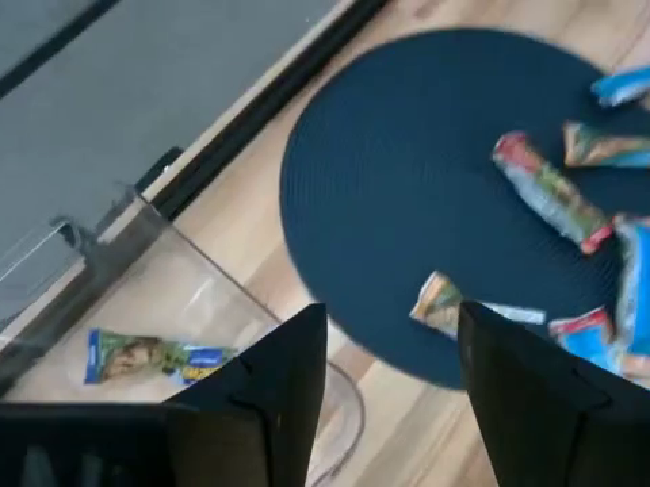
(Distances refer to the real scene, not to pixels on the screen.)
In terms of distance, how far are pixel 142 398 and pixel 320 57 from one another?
1.201ft

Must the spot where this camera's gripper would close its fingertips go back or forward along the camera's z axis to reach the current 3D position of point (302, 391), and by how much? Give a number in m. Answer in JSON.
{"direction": "back", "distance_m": 0.030}

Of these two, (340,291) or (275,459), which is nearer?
(275,459)

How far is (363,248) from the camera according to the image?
39.3 centimetres

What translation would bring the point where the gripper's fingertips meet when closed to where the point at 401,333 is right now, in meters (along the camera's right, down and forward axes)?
(0.047, 0.055, 0.255)

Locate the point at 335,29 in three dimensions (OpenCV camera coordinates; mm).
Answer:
(12, -232, 474)

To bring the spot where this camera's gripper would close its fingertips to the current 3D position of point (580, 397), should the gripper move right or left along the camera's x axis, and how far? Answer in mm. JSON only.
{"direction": "right", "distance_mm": 18}

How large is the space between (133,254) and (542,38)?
47.6cm

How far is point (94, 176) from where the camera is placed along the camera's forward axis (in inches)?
57.64

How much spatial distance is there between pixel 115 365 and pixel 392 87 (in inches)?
14.21

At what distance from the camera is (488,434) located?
0.085 meters

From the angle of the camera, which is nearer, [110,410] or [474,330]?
[110,410]

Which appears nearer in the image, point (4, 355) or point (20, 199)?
point (4, 355)

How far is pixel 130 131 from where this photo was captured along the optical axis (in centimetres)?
151.4

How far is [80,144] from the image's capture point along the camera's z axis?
151.4 cm

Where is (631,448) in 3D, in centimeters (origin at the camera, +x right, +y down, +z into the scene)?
(3.5, 2.3, 4.6)

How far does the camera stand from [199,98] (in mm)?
1538

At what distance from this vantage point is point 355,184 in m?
0.416

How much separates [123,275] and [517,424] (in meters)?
0.391

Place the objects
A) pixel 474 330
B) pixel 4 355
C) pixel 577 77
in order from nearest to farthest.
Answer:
1. pixel 474 330
2. pixel 4 355
3. pixel 577 77

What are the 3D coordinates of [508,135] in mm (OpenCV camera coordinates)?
(176, -103, 409)

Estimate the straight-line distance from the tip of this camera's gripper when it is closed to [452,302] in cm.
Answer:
25.9

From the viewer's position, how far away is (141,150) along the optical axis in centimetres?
148.4

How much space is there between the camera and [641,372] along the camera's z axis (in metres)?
0.337

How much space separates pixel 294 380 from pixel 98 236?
376mm

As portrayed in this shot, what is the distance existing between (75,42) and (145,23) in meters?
0.264

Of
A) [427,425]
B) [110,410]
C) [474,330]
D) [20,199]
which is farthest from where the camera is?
[20,199]
